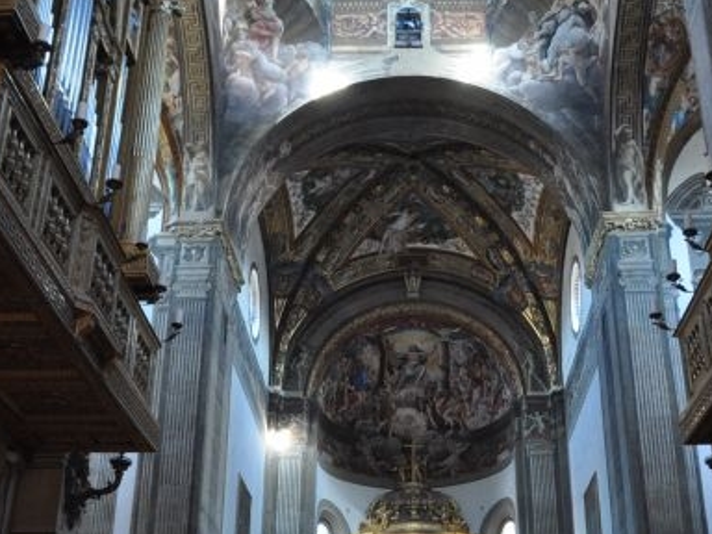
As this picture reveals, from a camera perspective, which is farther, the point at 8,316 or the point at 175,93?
the point at 175,93

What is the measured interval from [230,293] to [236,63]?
437 centimetres

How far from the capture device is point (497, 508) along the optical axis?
29261 millimetres

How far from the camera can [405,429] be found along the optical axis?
101 ft

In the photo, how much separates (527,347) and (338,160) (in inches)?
278

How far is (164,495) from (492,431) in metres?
14.8

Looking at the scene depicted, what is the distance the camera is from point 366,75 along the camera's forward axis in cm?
2128

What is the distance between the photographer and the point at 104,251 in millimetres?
10163

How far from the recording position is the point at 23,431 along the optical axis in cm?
1123

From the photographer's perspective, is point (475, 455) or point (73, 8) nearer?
point (73, 8)

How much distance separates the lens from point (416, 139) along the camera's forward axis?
24.2 metres

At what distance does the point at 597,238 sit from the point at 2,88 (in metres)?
13.8

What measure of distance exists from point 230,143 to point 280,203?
553 cm

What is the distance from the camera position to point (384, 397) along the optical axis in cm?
3097

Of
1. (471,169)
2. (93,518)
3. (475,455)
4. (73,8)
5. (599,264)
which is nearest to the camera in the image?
(73,8)

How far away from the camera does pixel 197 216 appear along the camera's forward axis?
64.4 feet

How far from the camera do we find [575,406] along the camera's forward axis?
24.6m

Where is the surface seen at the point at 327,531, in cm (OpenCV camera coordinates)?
(-78, 717, 2933)

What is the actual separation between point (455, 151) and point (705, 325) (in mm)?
14839

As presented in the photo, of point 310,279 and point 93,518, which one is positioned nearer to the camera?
point 93,518

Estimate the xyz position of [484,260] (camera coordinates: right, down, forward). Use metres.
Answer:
(3.26, -0.16, 27.56)

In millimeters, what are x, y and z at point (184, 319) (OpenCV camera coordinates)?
(-2912, 902, 18584)

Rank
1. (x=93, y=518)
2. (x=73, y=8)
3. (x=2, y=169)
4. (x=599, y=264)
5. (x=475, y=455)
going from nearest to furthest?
(x=2, y=169) → (x=73, y=8) → (x=93, y=518) → (x=599, y=264) → (x=475, y=455)
